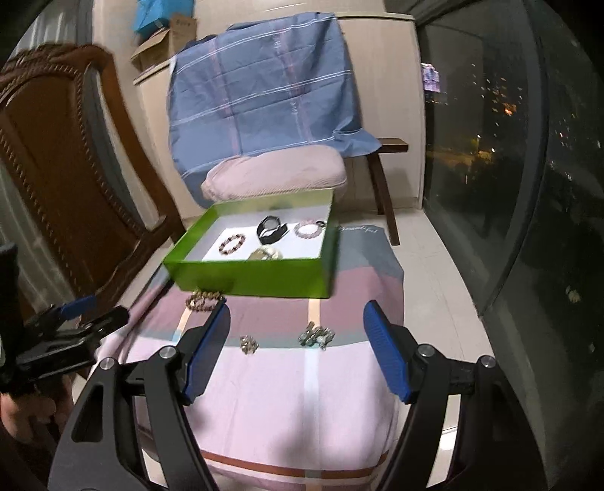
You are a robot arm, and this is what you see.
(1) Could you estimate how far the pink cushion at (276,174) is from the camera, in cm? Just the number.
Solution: 54.7
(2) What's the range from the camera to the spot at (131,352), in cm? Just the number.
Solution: 27.4
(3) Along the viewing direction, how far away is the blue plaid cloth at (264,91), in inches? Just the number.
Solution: 35.3
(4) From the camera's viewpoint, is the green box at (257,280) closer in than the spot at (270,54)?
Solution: yes
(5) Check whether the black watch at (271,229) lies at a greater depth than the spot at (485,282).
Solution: no
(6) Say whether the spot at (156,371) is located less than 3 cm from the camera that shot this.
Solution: no
